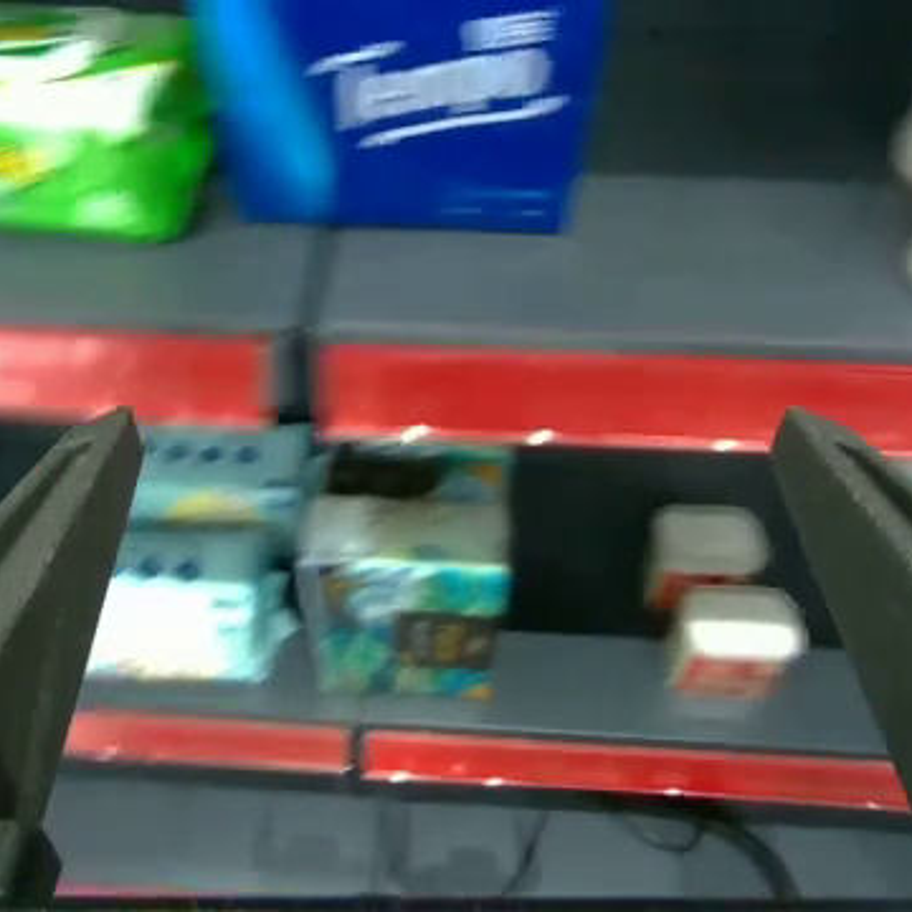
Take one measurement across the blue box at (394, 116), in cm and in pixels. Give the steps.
Actual size ≈ 15.8 cm
Edges: (219, 116), (589, 116)
Apparent size = 589 − 219 = 370 px
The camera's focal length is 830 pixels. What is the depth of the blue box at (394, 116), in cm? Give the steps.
Depth = focal length × actual size ÷ apparent size = 830 × 15.8 ÷ 370 = 35.4 cm
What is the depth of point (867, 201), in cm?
41.4
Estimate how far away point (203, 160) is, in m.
0.394
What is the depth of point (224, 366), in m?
0.349
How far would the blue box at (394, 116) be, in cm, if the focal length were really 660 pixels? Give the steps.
Depth = focal length × actual size ÷ apparent size = 660 × 15.8 ÷ 370 = 28.2 cm
